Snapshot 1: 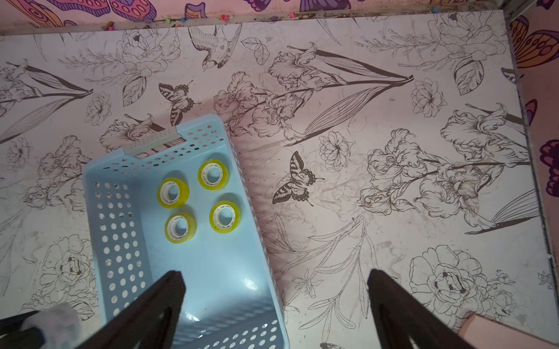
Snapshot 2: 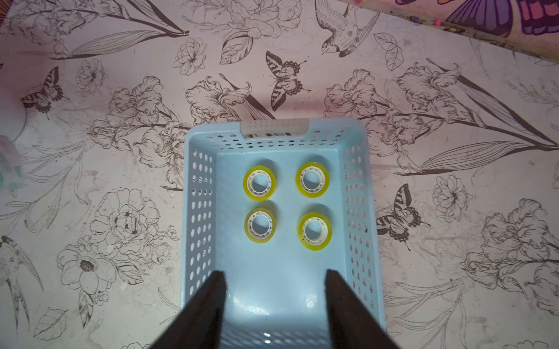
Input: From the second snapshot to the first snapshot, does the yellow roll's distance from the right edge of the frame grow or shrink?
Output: Grow.
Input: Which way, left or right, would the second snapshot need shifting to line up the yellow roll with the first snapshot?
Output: Left.
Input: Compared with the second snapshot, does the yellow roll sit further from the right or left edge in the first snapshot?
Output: Right.
